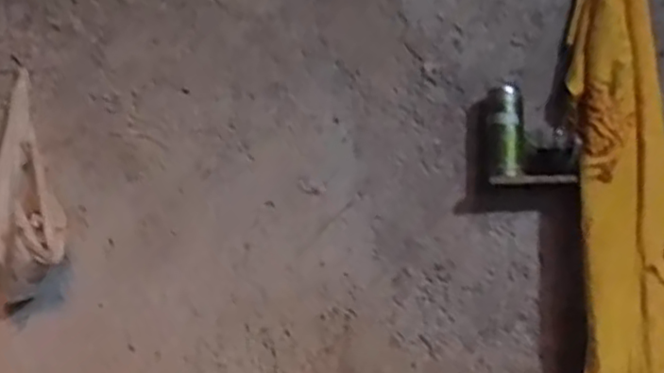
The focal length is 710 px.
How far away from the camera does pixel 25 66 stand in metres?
1.342

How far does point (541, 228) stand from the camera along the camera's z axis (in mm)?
1253

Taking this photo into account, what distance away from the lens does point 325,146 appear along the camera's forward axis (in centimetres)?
130.9

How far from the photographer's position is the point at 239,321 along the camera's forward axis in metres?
1.357

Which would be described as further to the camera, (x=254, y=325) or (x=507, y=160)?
(x=254, y=325)

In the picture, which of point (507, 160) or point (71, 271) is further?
point (71, 271)

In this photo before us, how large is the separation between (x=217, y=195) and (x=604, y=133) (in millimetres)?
692

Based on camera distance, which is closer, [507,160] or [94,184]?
[507,160]

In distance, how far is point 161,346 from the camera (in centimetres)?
137.9

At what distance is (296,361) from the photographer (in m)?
1.357

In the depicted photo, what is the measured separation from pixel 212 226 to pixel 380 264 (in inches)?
12.90

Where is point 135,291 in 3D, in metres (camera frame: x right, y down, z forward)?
(-0.382, 0.204, 1.374)

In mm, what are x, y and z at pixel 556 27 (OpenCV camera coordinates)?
(366, -258, 1158)

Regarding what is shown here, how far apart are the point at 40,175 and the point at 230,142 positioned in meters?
0.353

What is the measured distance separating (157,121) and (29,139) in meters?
0.240

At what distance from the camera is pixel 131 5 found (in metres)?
1.322

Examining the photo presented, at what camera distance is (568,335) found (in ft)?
4.223

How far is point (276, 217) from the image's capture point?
133.1 cm

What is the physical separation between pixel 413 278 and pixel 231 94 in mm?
478

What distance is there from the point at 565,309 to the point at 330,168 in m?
0.492

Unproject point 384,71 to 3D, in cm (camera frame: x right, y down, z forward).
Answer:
(9.5, -20.8, 128.0)
